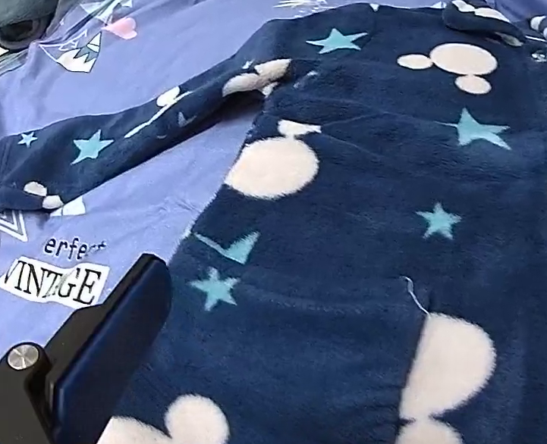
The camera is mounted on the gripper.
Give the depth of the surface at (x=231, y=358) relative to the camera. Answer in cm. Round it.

about 21 cm

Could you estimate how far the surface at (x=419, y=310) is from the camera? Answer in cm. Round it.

about 21 cm

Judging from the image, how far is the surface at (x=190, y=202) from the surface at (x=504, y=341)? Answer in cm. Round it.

about 22 cm

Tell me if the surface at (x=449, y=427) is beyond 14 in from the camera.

nope

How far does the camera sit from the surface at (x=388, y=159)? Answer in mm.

about 285 mm

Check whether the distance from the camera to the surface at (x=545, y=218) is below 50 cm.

yep

